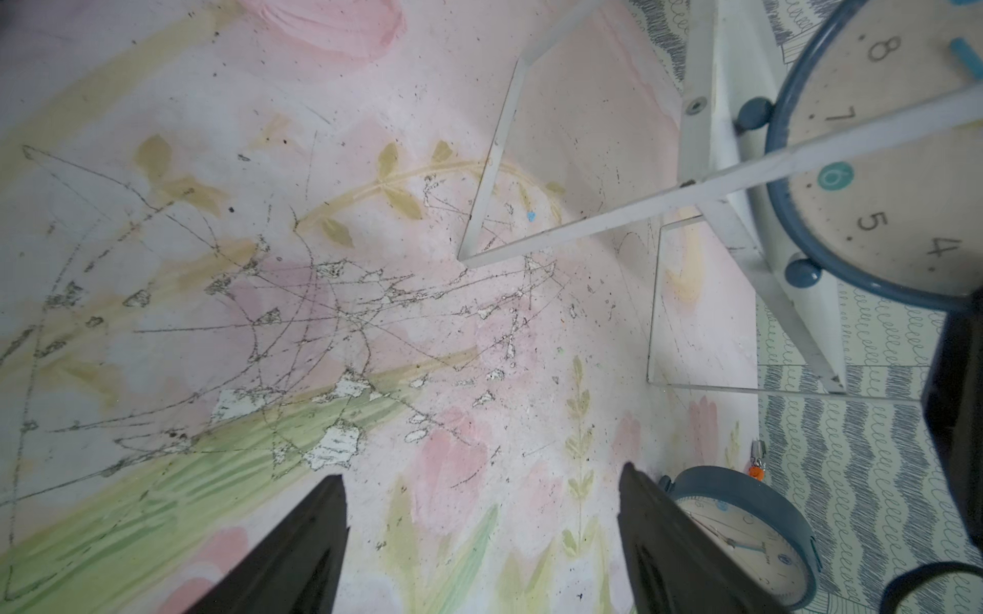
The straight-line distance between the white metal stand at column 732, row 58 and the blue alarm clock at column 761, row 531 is 36 cm.
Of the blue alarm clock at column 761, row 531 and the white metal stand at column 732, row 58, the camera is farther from the blue alarm clock.
